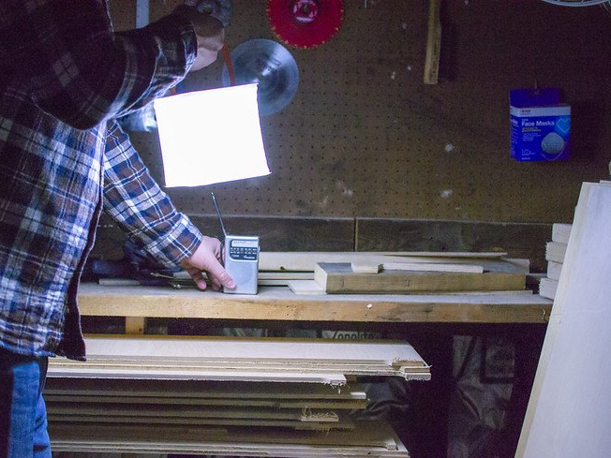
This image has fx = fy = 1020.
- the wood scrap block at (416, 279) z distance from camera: 75.8 in.
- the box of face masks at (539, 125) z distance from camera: 85.9 in.
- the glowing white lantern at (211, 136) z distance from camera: 76.6 in.
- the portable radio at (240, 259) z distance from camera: 74.6 in.
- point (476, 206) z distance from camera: 88.2 in.
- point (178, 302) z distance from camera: 73.2 in.
